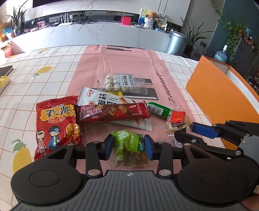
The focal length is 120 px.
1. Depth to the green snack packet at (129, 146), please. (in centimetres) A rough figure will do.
13 centimetres
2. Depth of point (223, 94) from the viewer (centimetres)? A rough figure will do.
21 centimetres
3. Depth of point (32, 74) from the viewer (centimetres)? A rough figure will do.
26 centimetres
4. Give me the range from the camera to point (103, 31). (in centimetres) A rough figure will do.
130 centimetres
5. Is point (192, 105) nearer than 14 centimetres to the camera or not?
Nope
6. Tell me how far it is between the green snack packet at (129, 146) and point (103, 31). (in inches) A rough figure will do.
63 inches
